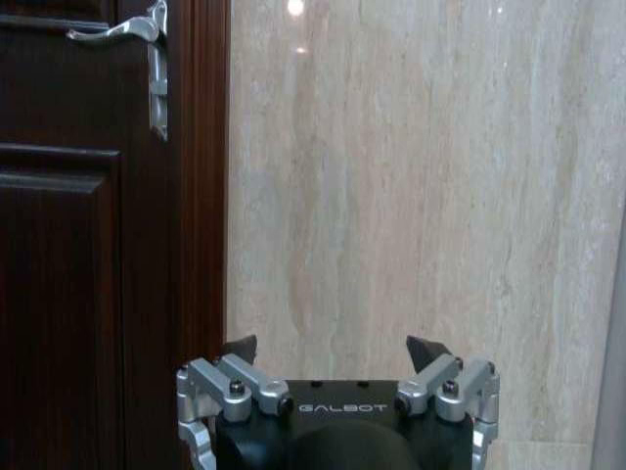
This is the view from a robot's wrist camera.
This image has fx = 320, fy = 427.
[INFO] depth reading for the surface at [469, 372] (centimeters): 14.2
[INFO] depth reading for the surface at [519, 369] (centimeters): 40.8
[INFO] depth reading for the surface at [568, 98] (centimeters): 37.8
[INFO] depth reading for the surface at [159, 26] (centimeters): 43.3
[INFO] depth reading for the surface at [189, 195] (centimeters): 35.5
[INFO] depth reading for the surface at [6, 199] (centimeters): 46.8
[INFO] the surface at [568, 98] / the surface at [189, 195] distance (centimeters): 46.0
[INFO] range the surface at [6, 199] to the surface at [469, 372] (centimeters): 63.1
